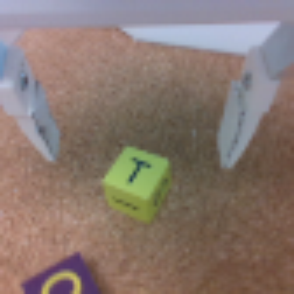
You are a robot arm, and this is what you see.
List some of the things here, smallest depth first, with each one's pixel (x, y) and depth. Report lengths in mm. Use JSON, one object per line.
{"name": "purple block", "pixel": [71, 274], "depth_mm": 206}
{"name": "yellow-green letter cube", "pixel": [138, 183], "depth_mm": 241}

